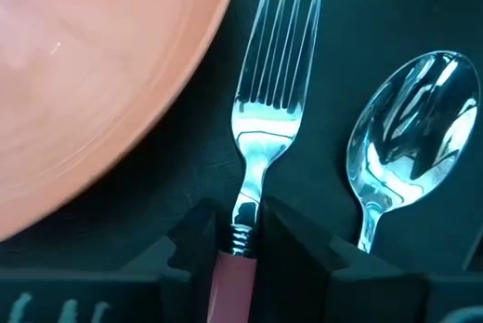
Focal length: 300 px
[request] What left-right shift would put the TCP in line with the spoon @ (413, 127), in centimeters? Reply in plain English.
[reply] Relative to the jaws, the side-to-side position of the spoon @ (413, 127) is 6 centimeters to the right.
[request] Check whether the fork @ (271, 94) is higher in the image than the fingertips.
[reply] Yes.
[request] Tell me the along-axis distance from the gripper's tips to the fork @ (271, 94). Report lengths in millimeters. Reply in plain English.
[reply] Depth-wise, along the approach, the fork @ (271, 94) lies in front of the fingers by 19 millimeters.
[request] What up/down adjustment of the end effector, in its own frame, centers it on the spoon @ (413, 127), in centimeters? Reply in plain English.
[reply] In the tool frame, the vertical correction needed to align with the spoon @ (413, 127) is 3 centimeters up.
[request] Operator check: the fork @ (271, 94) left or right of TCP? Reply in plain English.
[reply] The fork @ (271, 94) lies to the gripper's right.
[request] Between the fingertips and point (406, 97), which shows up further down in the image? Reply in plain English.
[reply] In the image, the fingertips appear further down.
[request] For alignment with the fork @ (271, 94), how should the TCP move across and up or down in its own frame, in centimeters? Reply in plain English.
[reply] The in-plane displacement from the gripper axis to the fork @ (271, 94) amounts to 1 centimeter to the right and 4 centimeters up.
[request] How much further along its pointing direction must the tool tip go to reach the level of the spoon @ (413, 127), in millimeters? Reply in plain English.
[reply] Projected onto the approach axis, the distance from the fingertips to the spoon @ (413, 127) comes to 5 millimeters.
